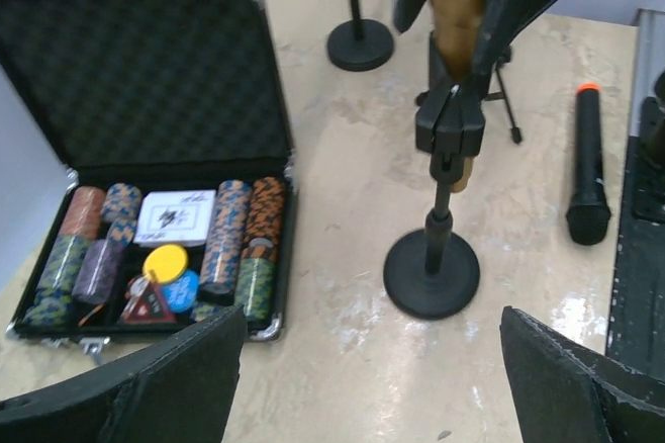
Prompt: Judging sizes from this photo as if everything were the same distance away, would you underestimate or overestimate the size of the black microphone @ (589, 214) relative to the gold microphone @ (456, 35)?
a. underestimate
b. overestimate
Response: a

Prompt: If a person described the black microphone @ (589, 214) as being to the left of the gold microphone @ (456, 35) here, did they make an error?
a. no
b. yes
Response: b

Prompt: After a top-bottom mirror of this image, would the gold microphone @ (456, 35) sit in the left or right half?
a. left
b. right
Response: b

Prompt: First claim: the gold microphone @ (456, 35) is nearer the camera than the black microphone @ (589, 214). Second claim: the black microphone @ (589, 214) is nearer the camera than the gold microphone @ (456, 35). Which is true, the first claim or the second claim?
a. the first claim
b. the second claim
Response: a

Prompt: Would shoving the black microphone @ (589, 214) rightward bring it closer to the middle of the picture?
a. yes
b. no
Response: b

